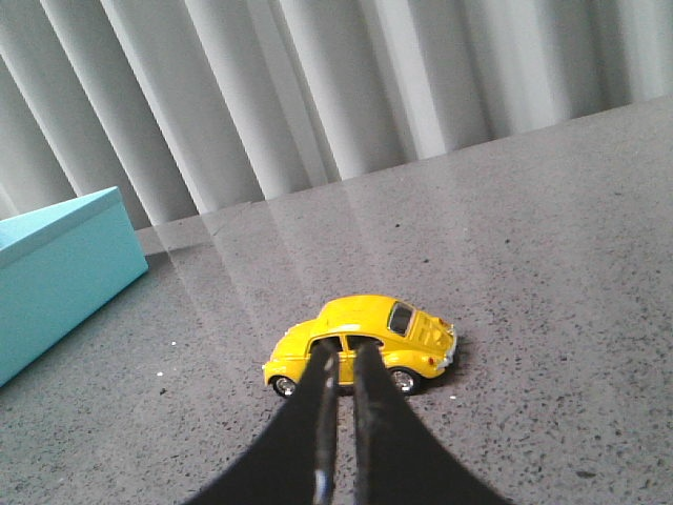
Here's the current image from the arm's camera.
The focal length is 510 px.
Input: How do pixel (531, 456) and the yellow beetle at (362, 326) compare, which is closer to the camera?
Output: Looks like pixel (531, 456).
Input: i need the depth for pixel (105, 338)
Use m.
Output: It's 0.46 metres away.
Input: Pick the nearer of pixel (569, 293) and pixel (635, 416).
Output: Pixel (635, 416) sits closer.
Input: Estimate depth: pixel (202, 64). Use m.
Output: I'd estimate 0.72 metres.
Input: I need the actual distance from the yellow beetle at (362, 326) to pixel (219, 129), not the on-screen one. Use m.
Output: Around 0.56 metres, point to point.
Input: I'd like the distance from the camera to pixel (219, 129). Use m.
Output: I'd estimate 0.74 metres.
